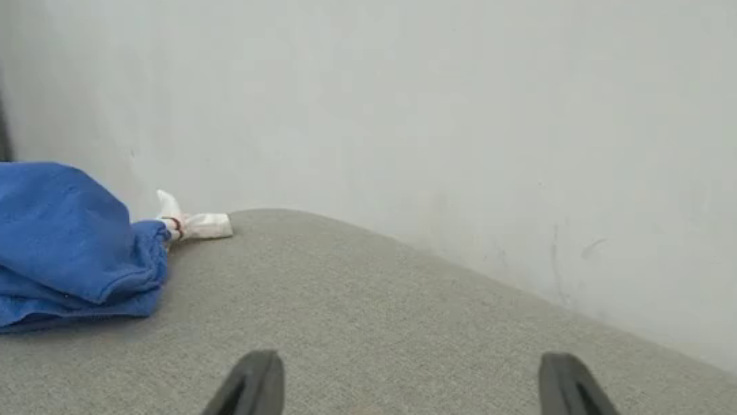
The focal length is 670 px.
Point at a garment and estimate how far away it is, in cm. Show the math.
Pixel: (33, 256)
Edge pixels: (15, 163), (15, 331)
Span in the image = 331 - 163 = 168 px
True span ≈ 10.4 cm
Depth = focal length × true span / span in the image = 670 × 10.4 / 168 = 41.5 cm
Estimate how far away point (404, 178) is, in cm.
70.5
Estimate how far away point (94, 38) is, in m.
1.091
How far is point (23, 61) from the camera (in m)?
1.340
